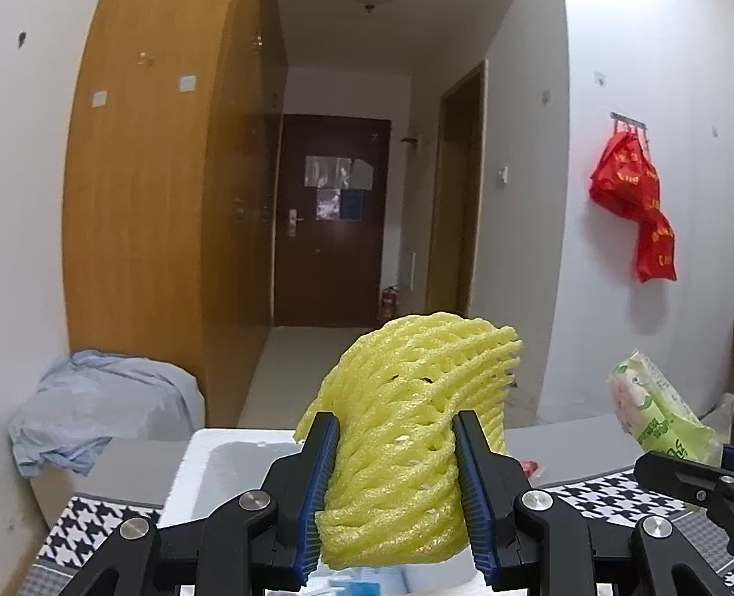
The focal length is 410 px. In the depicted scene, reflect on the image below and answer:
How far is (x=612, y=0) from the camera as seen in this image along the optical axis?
119.3 cm

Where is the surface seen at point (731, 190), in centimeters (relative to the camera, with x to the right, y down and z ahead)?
(187.0, -59.7, 144.6)

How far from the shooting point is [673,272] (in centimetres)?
135.3

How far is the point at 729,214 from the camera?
147.0cm

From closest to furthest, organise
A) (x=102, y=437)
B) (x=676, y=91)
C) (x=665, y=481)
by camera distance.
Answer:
1. (x=665, y=481)
2. (x=102, y=437)
3. (x=676, y=91)

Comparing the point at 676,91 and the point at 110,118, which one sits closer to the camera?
the point at 110,118

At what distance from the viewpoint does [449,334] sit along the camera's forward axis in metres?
0.134

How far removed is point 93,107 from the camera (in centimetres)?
114.6

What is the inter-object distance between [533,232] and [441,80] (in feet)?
6.109

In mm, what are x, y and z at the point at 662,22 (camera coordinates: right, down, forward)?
(1369, -1355, 1234)

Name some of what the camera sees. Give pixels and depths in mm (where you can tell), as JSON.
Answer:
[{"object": "yellow foam net", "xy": [411, 439]}, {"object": "white foam box", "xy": [232, 453], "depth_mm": 265}]

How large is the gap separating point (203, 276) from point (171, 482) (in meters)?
1.041

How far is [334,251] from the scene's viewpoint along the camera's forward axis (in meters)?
3.927

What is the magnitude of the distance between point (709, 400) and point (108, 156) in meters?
3.094

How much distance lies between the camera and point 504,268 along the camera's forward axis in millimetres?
1832

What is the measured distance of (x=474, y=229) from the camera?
2.238 meters

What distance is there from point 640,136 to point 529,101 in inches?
20.33

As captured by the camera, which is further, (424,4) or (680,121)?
(424,4)
